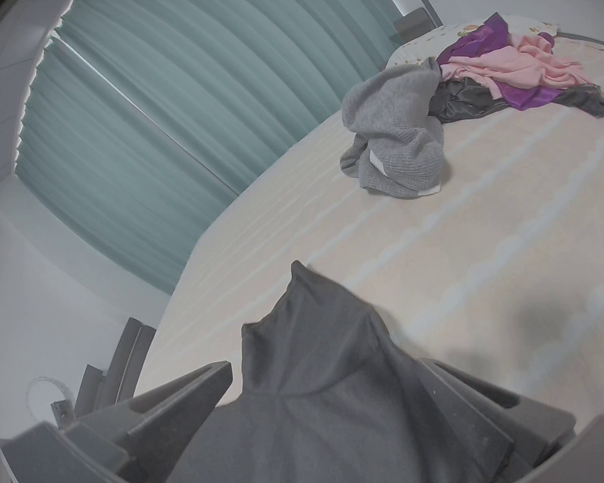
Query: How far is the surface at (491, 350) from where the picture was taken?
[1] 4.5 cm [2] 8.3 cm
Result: [2] 8.3 cm
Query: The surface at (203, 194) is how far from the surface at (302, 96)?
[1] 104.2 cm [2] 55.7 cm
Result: [1] 104.2 cm
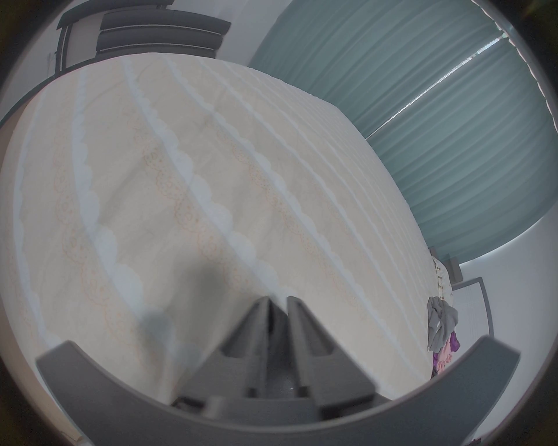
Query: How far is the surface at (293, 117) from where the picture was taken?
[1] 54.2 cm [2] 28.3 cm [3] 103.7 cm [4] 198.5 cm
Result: [2] 28.3 cm
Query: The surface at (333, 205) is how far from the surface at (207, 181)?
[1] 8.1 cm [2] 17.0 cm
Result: [2] 17.0 cm
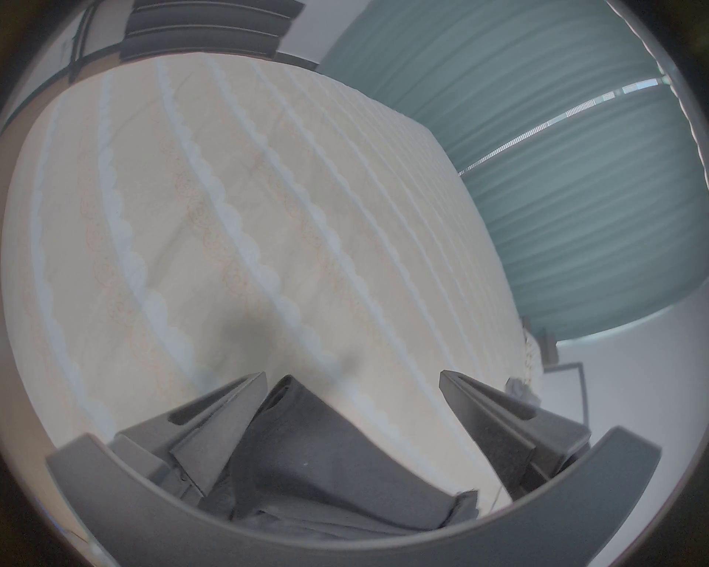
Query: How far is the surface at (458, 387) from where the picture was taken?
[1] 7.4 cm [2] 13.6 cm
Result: [1] 7.4 cm
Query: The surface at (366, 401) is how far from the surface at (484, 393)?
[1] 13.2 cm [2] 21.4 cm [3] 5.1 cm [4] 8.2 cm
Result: [1] 13.2 cm
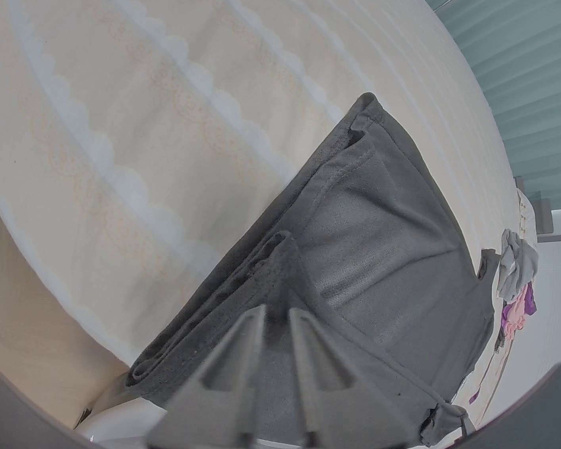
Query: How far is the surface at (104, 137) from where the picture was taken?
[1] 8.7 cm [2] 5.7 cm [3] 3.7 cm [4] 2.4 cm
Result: [1] 8.7 cm
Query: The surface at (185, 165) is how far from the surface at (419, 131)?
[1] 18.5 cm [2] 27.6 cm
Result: [2] 27.6 cm
